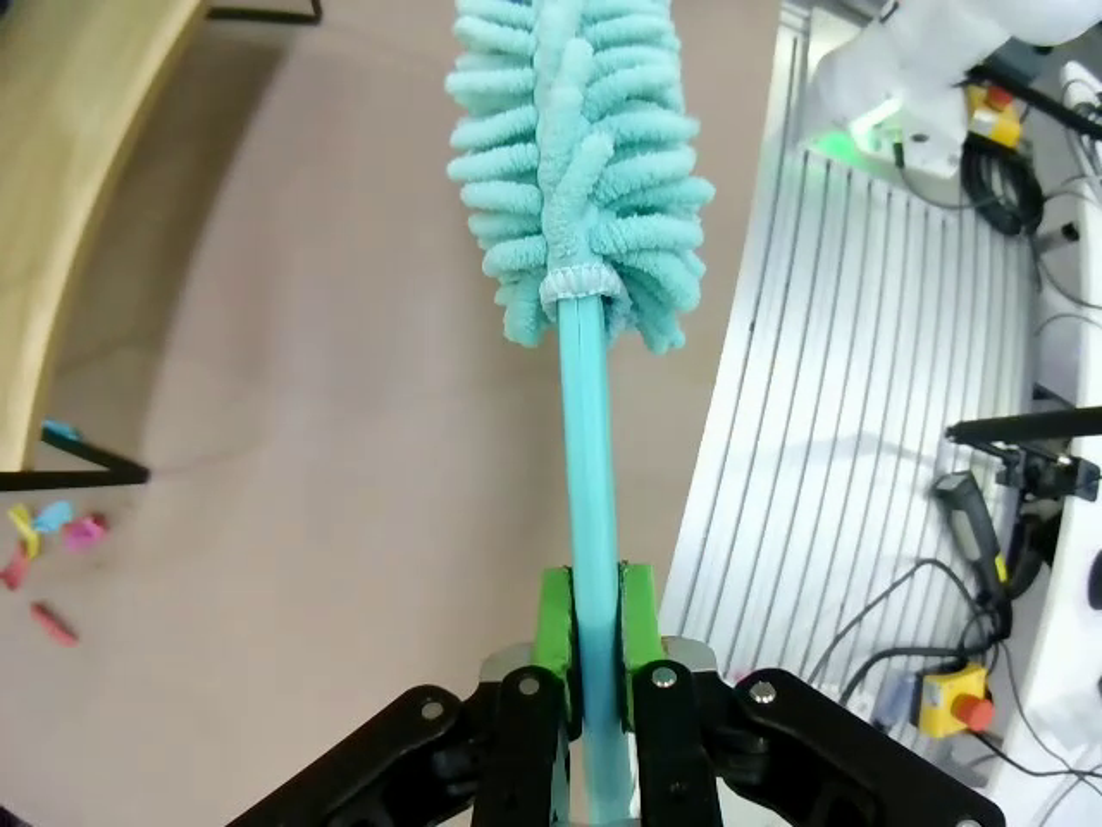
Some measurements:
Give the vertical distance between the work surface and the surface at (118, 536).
14.8 centimetres

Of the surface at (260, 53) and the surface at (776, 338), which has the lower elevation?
the surface at (776, 338)

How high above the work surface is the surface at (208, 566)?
14.6 centimetres

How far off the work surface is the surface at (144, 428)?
14.9 centimetres

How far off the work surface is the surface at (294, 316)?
14.8 centimetres

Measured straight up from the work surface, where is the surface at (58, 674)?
14.7 centimetres

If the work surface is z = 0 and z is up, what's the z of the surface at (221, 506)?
14.7 centimetres

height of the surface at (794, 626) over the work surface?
0.0 centimetres

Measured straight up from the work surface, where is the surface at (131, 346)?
15.0 centimetres

